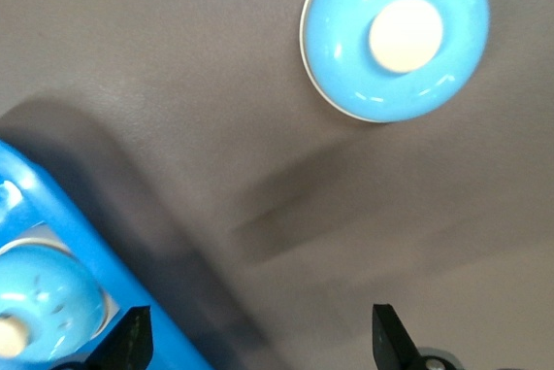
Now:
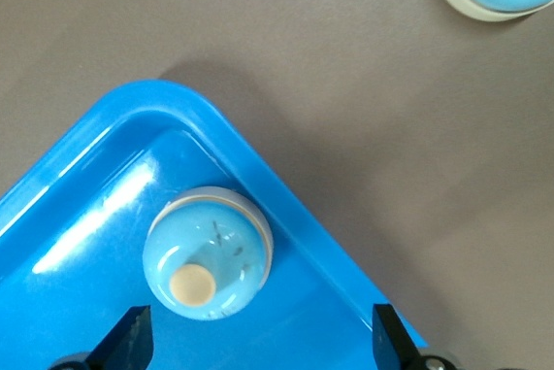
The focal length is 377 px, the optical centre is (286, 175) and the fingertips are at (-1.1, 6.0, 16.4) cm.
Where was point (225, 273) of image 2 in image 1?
[39, 331]
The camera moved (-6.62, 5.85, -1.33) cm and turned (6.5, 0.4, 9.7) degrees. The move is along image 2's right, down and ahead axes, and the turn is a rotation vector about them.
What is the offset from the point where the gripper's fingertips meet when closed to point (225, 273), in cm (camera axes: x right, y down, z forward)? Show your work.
Match in image 1: (39, 331)
Lens distortion: small
Without the rotation = (39, 331) rotated by (-6.5, -0.4, -9.7) degrees = (55, 428)
Disparity in x = 55 - 225 = -170 px
Pixels from centre = 55 - 286 = -231 px
Depth = (focal length × move right - pixels from centre × move ahead) / disparity = (377 × (-6.62) - (-231) × (-1.33)) / (-170) = (-2495.74 - 307.23) / (-170) = -2802.97 / (-170) = 16.5 cm
Right of the camera = (x - centre x) × depth / focal length = (225 - 286) × 16.5 / 377 = -2.7 cm
Down from the camera = (y - centre y) × depth / focal length = (273 - 175) × 16.5 / 377 = 4.3 cm
From the fingertips = (right, down, depth) - fingertips = (-2.7, 4.3, 16.5) - (-1.1, 6.0, 16.4) = (-1.6, -1.7, 0.1) cm
Between the fingers? maybe
